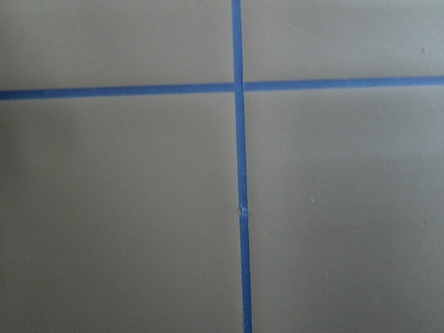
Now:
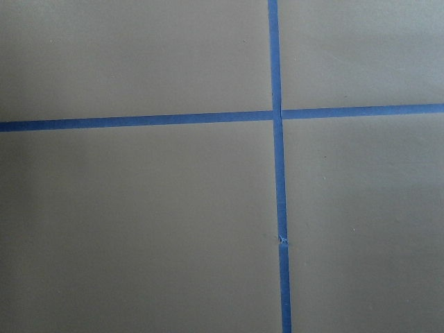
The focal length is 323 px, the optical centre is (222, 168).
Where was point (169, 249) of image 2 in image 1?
[133, 218]
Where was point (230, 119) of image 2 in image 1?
[192, 91]
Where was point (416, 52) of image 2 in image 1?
[378, 25]
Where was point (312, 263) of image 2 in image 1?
[271, 232]
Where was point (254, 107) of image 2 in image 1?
[216, 79]
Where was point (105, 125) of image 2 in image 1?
[68, 96]
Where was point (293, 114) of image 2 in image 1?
[254, 86]
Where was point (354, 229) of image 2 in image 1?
[313, 199]
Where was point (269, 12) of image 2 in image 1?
out of view
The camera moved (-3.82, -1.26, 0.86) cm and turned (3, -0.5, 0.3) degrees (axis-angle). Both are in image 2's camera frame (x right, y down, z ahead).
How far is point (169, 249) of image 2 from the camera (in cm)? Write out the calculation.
Same point in image 1: (133, 218)
Lens distortion: small
Without the rotation = (133, 218) rotated by (-3, 0.5, -0.3) degrees = (135, 236)
Shift in x = 135 - 169 = -34 px
Pixels from centre = 135 - 222 = -87 px
Depth = (focal length × move right - pixels from centre × move ahead) / shift = (323 × (-3.82) - (-87) × 0.86) / (-34) = (-1233.86 - (-74.82)) / (-34) = -1159.04 / (-34) = 34.1 cm
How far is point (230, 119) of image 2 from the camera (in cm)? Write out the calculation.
Same point in image 1: (192, 91)
Lens distortion: small
Without the rotation = (192, 91) rotated by (-3, 0.5, -0.3) degrees = (195, 109)
Shift in x = 195 - 230 = -35 px
Pixels from centre = 195 - 222 = -27 px
Depth = (focal length × move right - pixels from centre × move ahead) / shift = (323 × (-3.82) - (-27) × 0.86) / (-35) = (-1233.86 - (-23.22)) / (-35) = -1210.64 / (-35) = 34.6 cm
